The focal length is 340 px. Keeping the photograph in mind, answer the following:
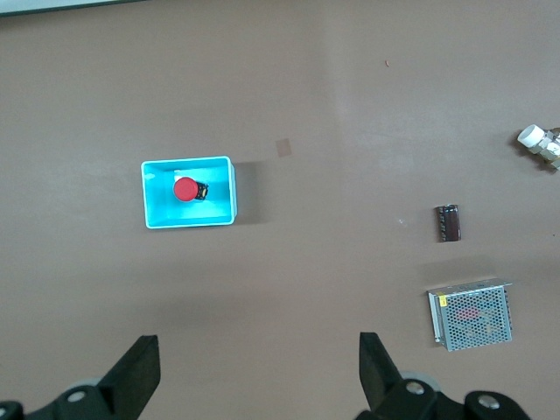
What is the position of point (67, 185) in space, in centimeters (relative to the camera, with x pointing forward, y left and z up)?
(61.6, 39.4, 5.3)

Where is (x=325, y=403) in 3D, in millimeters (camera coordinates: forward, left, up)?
(621, -78, -351)

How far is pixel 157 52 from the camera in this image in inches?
23.46

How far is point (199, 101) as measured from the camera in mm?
599

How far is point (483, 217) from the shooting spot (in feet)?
1.94

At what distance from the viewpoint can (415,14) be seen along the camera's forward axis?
576 millimetres

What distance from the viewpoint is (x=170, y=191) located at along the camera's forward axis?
60.7cm

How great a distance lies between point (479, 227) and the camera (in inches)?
23.36

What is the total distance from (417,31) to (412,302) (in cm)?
47.3

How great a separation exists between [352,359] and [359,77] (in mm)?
502

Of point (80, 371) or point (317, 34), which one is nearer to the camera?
point (317, 34)

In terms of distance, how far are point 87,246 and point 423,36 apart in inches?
27.82

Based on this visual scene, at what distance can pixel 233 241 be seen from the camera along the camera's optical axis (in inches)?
24.08

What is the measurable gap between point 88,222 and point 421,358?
0.66 metres

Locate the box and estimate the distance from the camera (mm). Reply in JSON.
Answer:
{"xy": [188, 223], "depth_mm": 556}

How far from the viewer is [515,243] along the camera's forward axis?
0.59m

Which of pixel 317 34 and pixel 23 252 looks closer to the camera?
pixel 317 34
